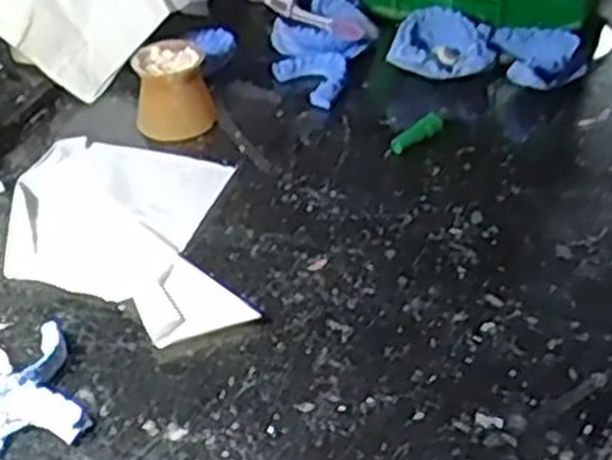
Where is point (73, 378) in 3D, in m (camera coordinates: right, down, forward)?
(-0.111, 0.071, 0.440)

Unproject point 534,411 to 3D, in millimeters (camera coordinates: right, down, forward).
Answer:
(100, 80, 415)

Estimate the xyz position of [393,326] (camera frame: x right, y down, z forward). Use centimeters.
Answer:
(4.2, 4.7, 45.5)

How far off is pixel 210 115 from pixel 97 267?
5.80 inches

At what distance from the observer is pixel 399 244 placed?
0.506 m

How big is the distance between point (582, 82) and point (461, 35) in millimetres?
84

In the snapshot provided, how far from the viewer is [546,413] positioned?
0.412m

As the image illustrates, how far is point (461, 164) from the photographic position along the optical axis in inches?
21.88

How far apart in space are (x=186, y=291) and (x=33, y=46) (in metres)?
0.238

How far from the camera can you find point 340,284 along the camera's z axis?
1.585 ft

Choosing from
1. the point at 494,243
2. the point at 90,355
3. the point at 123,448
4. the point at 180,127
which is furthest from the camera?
the point at 180,127

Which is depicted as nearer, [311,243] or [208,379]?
[208,379]

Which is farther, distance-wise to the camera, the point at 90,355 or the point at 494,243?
the point at 494,243

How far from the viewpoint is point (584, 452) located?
398 mm

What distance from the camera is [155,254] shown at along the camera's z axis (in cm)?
50.3

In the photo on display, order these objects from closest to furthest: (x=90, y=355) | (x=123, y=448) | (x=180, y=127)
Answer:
(x=123, y=448)
(x=90, y=355)
(x=180, y=127)

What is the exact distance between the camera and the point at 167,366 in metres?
0.444

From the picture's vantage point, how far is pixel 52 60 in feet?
2.042

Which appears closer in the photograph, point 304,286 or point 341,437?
point 341,437

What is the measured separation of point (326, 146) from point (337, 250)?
0.333ft

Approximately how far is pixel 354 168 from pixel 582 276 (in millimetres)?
150

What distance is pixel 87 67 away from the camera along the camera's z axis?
0.632 metres

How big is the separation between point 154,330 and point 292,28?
0.276 m
